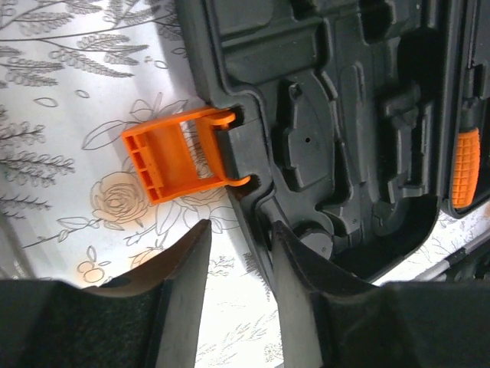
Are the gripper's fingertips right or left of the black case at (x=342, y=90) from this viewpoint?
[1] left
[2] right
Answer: 1
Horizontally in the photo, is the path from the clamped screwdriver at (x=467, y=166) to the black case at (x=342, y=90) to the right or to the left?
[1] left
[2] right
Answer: 1
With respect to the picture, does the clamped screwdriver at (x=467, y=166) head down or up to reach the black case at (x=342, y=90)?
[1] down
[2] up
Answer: 2
